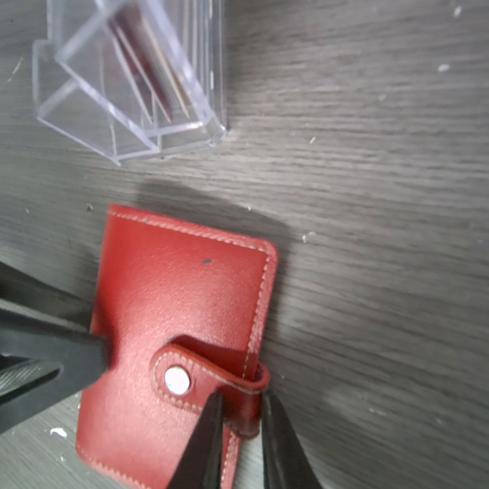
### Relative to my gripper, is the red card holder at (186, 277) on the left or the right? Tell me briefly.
Hmm, left.

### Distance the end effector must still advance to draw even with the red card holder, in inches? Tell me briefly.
About 0.8 inches along the axis.

